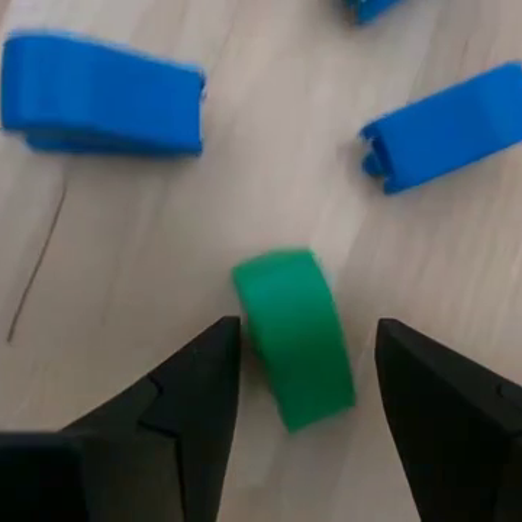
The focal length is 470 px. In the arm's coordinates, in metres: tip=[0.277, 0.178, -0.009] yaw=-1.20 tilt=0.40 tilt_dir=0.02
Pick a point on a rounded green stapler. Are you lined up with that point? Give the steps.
Rounded green stapler: pixel (295, 337)
Spot straight below the gripper: (316, 341)
Gap right in the image: about -0.007 m
Gap up in the image: about 0.003 m
Image right, in the arm's axes = (cos(yaw), sin(yaw)) = (cos(-1.20), sin(-1.20)) = (0.362, -0.932)
Image up, in the arm's axes = (-sin(yaw), cos(yaw)) = (0.932, 0.362)
Move = gap right * image right + gap up * image up = -0.007 * (0.362, -0.932) + 0.003 * (0.932, 0.362) = (0.000, 0.008) m
New position = tip + move = (0.277, 0.178) + (0.000, 0.008) = (0.277, 0.186) m
Length of the move = sqrt(0.000^2 + 0.008^2) = 0.008 m
Lined up (within 0.02 m)? 0.008 < 0.02, so yes
